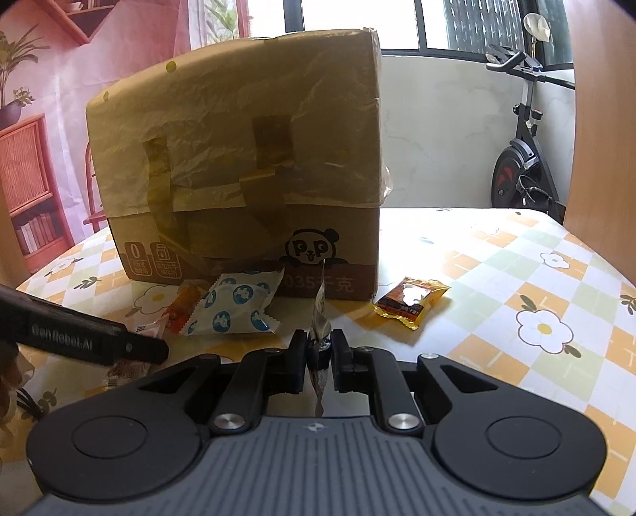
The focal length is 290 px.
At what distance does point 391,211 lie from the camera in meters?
0.439

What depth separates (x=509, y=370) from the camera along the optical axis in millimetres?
158

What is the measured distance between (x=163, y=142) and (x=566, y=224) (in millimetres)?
608

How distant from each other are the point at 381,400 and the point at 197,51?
246 mm

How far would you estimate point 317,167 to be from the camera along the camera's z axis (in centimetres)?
19.7

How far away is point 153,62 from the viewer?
801 millimetres

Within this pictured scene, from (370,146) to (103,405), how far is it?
0.195m

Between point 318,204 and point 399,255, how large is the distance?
5.48 inches

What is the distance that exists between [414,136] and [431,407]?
157.2cm

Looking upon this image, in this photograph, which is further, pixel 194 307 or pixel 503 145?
pixel 503 145

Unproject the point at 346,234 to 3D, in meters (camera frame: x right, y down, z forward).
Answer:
(0.023, -0.022, 0.221)

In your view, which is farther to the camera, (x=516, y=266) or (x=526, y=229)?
(x=526, y=229)

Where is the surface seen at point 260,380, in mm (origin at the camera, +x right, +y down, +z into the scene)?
(-15, 31, 74)

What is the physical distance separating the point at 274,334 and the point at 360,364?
0.445ft

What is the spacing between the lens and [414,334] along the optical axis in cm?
20.5

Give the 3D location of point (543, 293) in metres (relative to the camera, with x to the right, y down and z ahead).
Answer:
(0.214, 0.027, 0.218)

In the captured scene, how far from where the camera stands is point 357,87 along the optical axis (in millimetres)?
164

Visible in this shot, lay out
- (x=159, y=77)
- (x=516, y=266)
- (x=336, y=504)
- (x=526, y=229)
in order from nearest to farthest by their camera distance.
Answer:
(x=336, y=504) < (x=159, y=77) < (x=516, y=266) < (x=526, y=229)

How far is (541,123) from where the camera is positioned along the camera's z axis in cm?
101.1

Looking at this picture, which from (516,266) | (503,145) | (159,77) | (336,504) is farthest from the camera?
(503,145)

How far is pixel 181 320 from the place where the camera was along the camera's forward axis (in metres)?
0.230

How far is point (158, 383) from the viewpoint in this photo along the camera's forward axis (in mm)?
69
